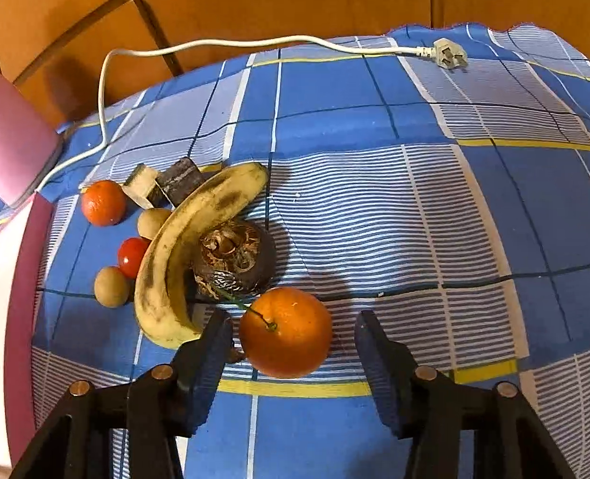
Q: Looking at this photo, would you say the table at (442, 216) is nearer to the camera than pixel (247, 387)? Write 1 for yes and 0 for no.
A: 0
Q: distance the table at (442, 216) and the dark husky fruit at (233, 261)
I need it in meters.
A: 0.119 meters
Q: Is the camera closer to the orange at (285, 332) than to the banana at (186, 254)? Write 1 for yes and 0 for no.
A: 1
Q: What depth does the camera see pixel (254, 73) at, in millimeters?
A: 276 millimeters
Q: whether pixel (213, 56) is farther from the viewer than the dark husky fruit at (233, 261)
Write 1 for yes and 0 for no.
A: 1
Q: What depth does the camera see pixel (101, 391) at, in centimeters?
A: 6.4 centimeters
